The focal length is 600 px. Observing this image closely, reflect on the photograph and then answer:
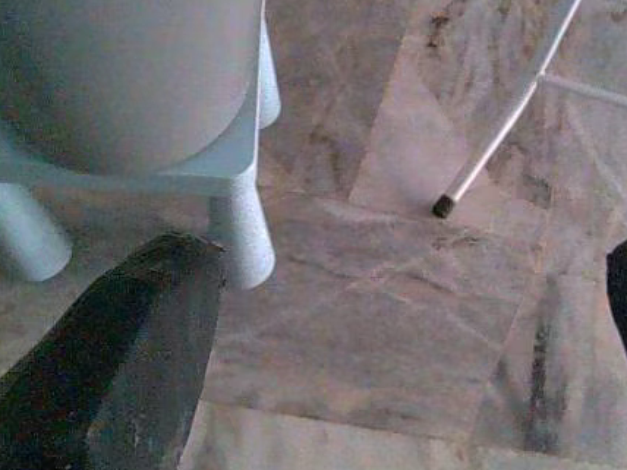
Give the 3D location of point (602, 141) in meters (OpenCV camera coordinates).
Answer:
(0.517, -0.167, 0.997)

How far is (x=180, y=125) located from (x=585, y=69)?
857mm

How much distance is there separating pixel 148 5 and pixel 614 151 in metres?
0.905

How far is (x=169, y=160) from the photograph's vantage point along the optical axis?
554 mm

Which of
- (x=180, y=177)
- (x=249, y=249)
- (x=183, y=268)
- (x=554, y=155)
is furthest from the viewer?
(x=554, y=155)

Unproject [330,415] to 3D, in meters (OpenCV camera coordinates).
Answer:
(0.025, 0.239, 0.790)

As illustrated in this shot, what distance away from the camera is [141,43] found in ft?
1.226

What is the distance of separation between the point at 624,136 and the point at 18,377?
1.127 metres

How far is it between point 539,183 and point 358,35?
40.7 centimetres

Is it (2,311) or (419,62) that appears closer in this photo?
(2,311)

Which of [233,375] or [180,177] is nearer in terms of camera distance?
[180,177]

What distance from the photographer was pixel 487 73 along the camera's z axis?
102.2 centimetres

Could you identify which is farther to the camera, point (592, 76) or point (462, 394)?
point (592, 76)

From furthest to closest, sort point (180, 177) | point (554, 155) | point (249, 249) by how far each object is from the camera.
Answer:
1. point (554, 155)
2. point (249, 249)
3. point (180, 177)

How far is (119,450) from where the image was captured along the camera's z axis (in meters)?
0.067

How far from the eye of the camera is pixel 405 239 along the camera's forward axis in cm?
89.2

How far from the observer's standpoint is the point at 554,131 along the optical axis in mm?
994

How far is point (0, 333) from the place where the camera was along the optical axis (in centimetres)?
78.4

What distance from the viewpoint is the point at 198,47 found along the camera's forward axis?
1.372 ft

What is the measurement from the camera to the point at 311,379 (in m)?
0.804

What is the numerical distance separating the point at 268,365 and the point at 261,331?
0.047 meters

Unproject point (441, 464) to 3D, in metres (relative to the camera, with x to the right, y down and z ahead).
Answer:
(0.173, 0.308, 0.781)

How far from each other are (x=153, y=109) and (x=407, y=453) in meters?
0.561
